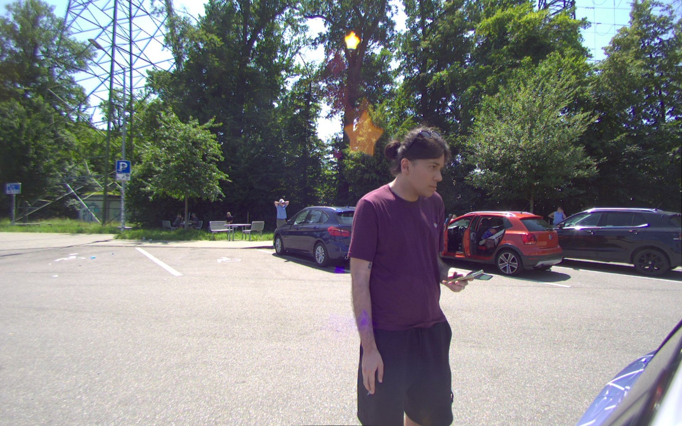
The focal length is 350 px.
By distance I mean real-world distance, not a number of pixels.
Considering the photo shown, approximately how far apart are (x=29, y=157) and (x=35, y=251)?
66.3 feet

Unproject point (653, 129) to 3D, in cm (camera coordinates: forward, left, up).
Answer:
(2026, -1820, 438)

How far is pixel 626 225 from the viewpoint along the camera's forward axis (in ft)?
29.1

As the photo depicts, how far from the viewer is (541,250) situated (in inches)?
313

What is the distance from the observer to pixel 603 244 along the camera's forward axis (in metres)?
9.17

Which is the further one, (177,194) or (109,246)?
(177,194)

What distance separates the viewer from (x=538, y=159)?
15978 mm

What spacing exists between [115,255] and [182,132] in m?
8.62

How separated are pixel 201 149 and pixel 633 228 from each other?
17984mm

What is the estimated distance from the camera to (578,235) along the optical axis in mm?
9584

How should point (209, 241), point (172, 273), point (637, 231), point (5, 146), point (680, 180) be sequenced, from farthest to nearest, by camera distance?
point (5, 146)
point (680, 180)
point (209, 241)
point (637, 231)
point (172, 273)

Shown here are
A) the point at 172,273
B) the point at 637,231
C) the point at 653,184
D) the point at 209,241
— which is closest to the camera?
the point at 172,273

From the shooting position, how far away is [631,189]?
18.9 metres

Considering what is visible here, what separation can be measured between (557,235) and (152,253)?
11827 millimetres

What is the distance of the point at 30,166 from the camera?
84.9ft

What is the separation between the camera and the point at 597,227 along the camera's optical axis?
9.36 metres

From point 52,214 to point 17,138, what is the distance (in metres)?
25.1

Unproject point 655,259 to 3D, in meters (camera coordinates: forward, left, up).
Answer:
(8.17, -7.38, -1.13)

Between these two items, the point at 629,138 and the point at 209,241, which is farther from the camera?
the point at 629,138

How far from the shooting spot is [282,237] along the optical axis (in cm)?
1122

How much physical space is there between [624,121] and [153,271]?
87.6ft

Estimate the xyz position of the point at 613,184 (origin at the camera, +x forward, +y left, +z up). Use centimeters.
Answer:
(1999, -1574, 136)

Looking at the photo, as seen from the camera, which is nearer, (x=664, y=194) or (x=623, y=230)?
(x=623, y=230)
